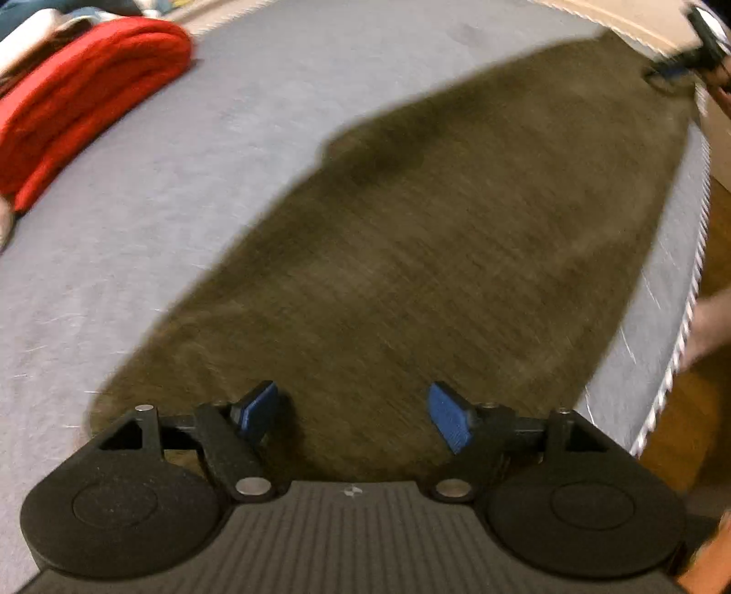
- Estimate the camera's range to pixel (451, 375). Tell me briefly.
- 17.0 centimeters from the camera.
- What distance is pixel (73, 283) from the camera at? Tell me briefly.
- It's 30.4 centimeters away.
- How far away does pixel (613, 407) sit from the point where this was shot? Tell me briefly.
- The depth is 14.1 centimeters.
- Would pixel (234, 475) be more than 3.5 centimeters from the camera in this shot?
- yes
